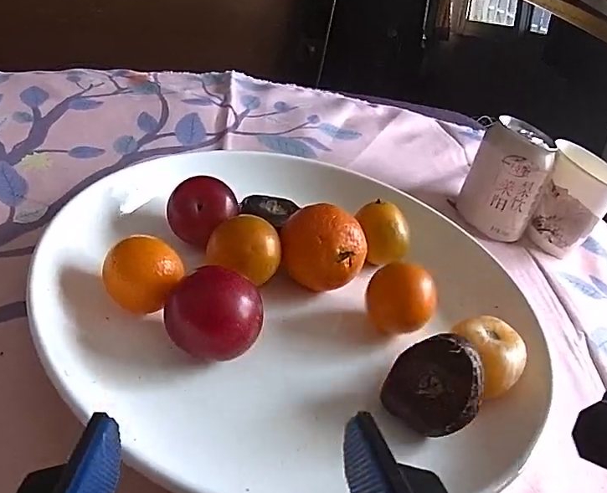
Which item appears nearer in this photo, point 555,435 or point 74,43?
point 555,435

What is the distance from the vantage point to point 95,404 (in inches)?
6.21

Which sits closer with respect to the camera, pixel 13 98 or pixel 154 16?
pixel 13 98

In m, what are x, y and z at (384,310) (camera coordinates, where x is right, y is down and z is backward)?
(0.040, 0.031, -0.248)

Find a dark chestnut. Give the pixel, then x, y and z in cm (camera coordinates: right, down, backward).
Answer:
(434, 386), at (5.5, 5.6, -20.2)

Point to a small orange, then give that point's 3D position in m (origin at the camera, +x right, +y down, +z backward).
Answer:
(401, 296), at (0.047, 0.023, -0.245)

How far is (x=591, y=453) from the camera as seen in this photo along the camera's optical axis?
13.0cm

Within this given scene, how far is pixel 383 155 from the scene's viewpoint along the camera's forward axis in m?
0.472

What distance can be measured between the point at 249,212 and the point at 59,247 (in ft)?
0.346

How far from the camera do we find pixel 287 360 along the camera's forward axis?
0.759 feet

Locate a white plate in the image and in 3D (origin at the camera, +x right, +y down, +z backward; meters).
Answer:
(321, 392), at (0.009, 0.064, -0.220)

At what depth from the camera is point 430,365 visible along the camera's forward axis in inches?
8.14

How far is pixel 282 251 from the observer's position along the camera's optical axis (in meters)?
0.261

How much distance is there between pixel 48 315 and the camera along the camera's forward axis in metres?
0.182

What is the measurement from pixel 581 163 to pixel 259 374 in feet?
1.139

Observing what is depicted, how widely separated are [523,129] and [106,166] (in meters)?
0.323

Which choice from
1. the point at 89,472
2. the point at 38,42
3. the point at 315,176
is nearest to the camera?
the point at 89,472

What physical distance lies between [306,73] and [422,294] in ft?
3.158

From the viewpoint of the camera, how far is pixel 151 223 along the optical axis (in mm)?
273

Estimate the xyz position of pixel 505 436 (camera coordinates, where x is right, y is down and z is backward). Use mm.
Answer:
(89, 78, -199)
